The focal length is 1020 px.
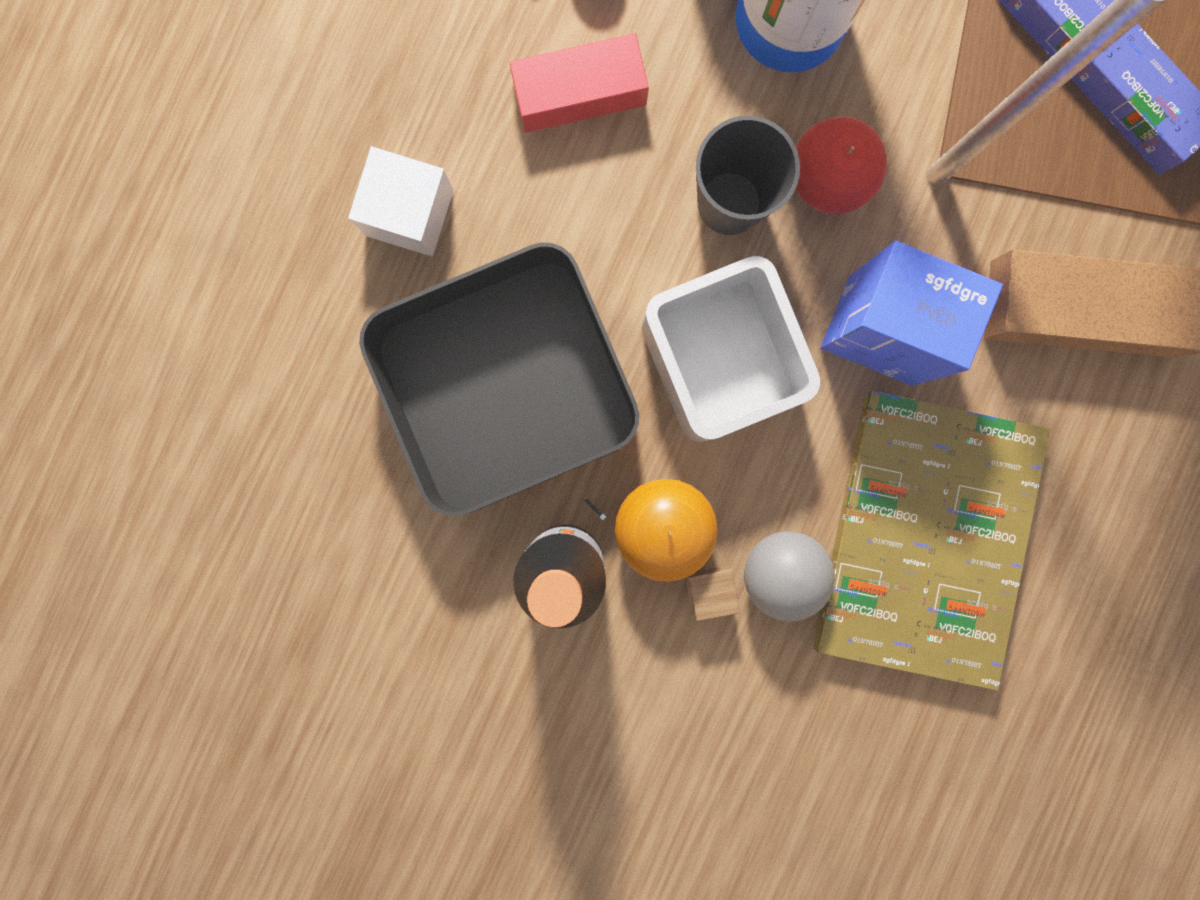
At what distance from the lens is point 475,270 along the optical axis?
73.5 cm

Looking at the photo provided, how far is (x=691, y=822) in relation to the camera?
2.600 ft

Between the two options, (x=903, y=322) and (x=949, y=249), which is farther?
(x=949, y=249)

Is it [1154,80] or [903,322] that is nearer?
[903,322]

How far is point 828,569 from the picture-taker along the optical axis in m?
0.74

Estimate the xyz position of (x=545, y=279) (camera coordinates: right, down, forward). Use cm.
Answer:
(-4.3, -13.3, 79.8)

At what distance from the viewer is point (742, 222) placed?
72.6cm

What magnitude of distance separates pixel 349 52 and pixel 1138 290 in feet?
2.07

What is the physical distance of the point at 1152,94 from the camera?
30.18 inches

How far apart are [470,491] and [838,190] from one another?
0.36 meters

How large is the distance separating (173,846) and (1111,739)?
0.73m

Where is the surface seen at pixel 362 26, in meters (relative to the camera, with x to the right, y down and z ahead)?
(-0.187, -0.334, 0.804)

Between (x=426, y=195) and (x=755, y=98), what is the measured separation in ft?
0.89

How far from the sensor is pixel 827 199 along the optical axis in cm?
75.6

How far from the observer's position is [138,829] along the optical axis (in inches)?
31.06

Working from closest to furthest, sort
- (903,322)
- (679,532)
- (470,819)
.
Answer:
(903,322), (679,532), (470,819)

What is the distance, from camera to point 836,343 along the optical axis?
2.492ft

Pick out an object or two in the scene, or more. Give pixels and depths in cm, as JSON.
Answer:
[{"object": "bin", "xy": [499, 379], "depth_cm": 79.6}, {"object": "box", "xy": [911, 315], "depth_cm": 67.8}]
